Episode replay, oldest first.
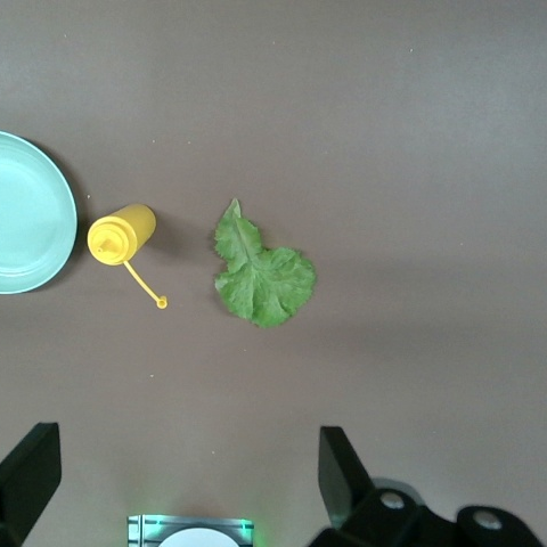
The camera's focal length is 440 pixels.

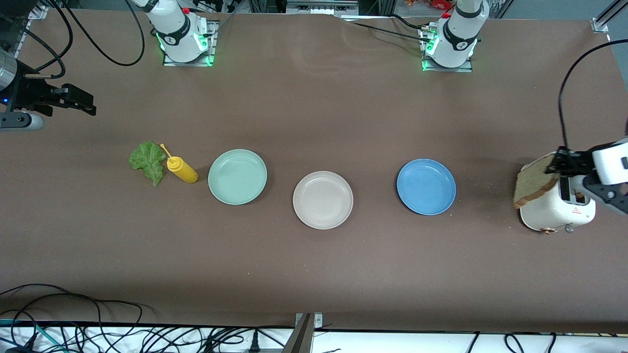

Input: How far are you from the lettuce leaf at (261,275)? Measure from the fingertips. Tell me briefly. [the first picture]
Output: Estimated at 409 millimetres.
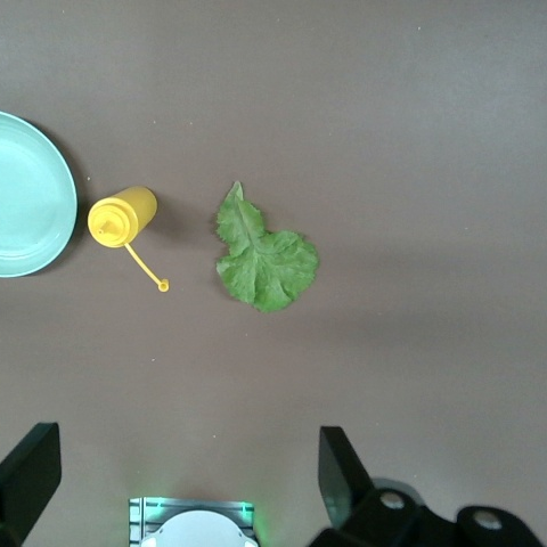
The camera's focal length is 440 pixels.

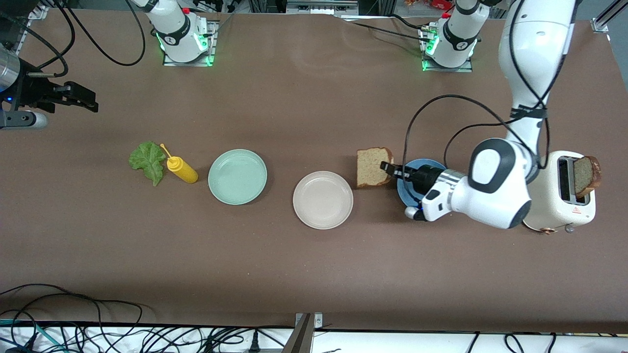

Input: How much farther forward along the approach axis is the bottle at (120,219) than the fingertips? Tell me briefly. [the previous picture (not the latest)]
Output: 247 millimetres ahead.
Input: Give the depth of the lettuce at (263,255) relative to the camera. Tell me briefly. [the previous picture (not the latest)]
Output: The depth is 557 millimetres.
